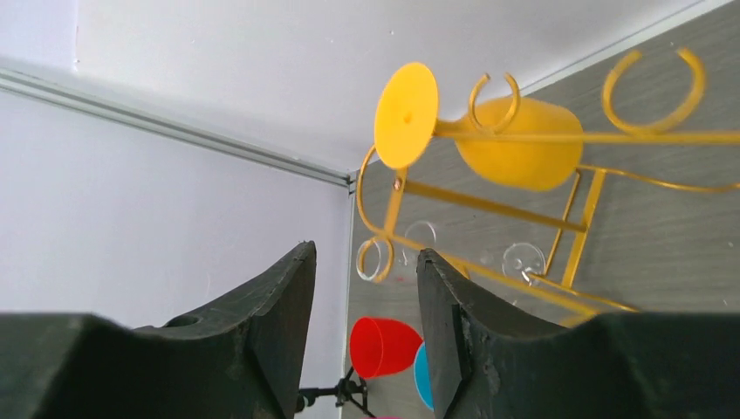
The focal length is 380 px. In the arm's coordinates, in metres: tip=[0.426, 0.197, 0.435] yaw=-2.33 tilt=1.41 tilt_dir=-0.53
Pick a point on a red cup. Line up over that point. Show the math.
Red cup: at (384, 340)
Spot straight below the gripper: (697, 327)
Offset right in the picture ≈ -0.306 m
Offset up in the picture ≈ 0.000 m
Picture right, in the arm's axes = (cos(yaw), sin(yaw)) = (cos(-2.33), sin(-2.33)) = (-0.688, -0.725)
Picture up, in the arm's axes = (-sin(yaw), cos(yaw)) = (0.725, -0.688)
Move = offset right * picture right + offset up * picture up = -0.306 * (-0.688, -0.725) + 0.000 * (0.725, -0.688) = (0.211, 0.222) m
New position = tip + move = (0.426, 0.197) + (0.211, 0.222) = (0.637, 0.419) m
Distance to move = sqrt(0.211^2 + 0.222^2) = 0.306 m
Lined up to begin with (within 0.02 m)? 0.306 >= 0.02, so no
